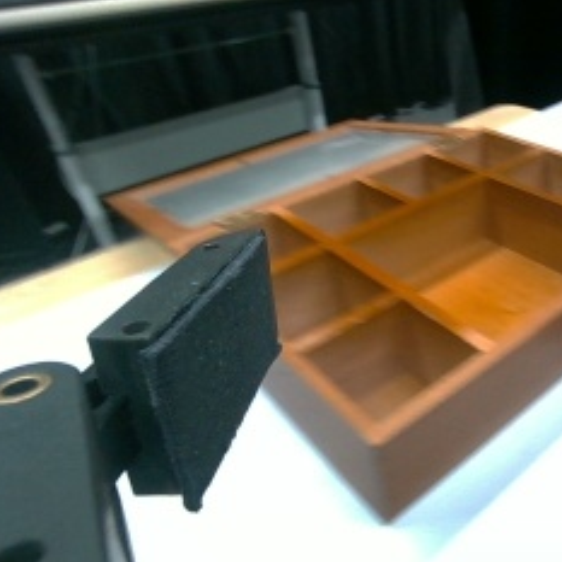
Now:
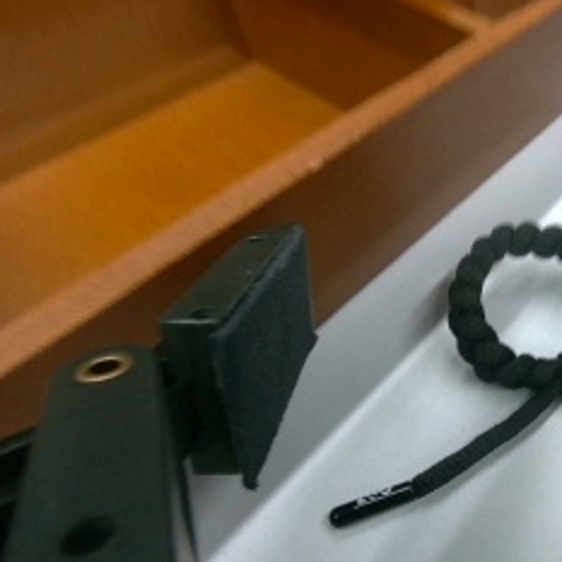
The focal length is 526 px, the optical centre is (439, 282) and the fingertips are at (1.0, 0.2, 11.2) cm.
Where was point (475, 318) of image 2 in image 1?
out of view
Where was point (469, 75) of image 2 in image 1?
out of view
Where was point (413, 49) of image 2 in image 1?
out of view
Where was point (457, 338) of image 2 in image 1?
out of view
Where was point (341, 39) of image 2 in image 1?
out of view
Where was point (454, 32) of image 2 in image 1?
out of view
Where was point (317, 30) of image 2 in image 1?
[550, 232]
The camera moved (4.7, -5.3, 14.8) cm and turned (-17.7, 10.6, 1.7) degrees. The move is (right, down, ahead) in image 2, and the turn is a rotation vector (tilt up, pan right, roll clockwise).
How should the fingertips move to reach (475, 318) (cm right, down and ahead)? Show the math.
In image 1: out of view, so can't triangulate
Depth: about 12.4 cm
Right of the camera = (x - centre x) * depth / focal length = (475 - 439) * 12.4 / 526 = 0.8 cm
Down from the camera = (y - centre y) * depth / focal length = (318 - 282) * 12.4 / 526 = 0.8 cm
Offset = (right, down, depth) - fingertips = (0.8, 0.8, 12.4) - (1.0, 0.2, 11.2) = (-0.2, 0.6, 1.2) cm
Between the fingers? maybe
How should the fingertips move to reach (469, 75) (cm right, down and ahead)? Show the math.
In image 1: out of view, so can't triangulate
Depth: about 12.8 cm
Right of the camera = (x - centre x) * depth / focal length = (469 - 439) * 12.8 / 526 = 0.7 cm
Down from the camera = (y - centre y) * depth / focal length = (75 - 282) * 12.8 / 526 = -5.0 cm
Offset = (right, down, depth) - fingertips = (0.7, -5.0, 12.8) - (1.0, 0.2, 11.2) = (-0.3, -5.2, 1.6) cm
Between the fingers? no
